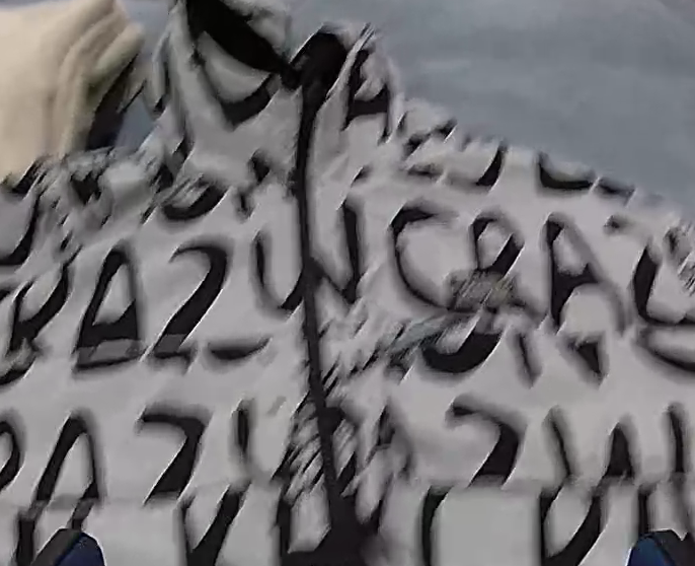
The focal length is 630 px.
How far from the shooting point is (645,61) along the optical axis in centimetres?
62.1

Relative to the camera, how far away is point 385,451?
305 mm

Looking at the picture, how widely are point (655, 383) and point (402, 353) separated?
0.489 ft

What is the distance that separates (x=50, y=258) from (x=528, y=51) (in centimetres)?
50.5

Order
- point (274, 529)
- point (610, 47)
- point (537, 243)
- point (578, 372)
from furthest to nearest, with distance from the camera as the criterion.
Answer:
1. point (610, 47)
2. point (537, 243)
3. point (578, 372)
4. point (274, 529)

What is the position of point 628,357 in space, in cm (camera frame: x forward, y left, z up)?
(34.2, -16.6, -4.1)

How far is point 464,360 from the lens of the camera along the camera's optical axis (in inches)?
13.66

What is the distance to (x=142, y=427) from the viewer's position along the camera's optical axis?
31.9 cm

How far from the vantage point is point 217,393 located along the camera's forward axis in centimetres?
33.5

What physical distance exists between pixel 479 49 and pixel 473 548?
0.52 m

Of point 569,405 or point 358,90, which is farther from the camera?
point 358,90

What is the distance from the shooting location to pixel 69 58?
466 millimetres

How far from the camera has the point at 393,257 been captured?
0.40 meters

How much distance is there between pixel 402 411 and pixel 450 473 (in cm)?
4.3

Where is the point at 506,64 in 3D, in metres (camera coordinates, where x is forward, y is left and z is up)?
(0.597, -0.158, 0.225)

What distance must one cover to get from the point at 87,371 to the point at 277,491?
14.2 cm

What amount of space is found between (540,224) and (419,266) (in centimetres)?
9.9

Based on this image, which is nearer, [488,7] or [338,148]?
[338,148]

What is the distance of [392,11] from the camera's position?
680mm

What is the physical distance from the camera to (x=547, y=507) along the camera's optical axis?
282 mm

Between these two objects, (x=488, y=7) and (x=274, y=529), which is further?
(x=488, y=7)

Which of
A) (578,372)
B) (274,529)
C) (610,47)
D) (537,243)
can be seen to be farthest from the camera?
(610,47)

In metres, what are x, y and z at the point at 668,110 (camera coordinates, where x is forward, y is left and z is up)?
(0.552, -0.316, 0.181)
